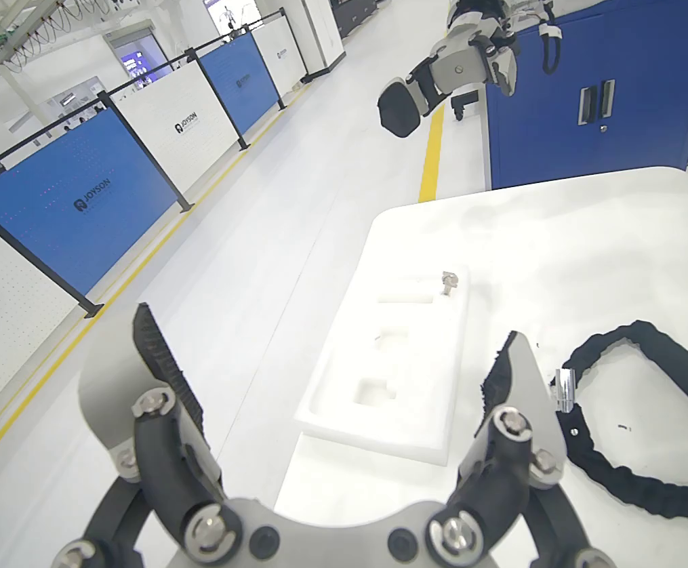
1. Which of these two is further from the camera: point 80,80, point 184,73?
point 80,80
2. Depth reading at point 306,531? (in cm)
5
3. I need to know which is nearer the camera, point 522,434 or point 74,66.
point 522,434
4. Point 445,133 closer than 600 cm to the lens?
Yes.
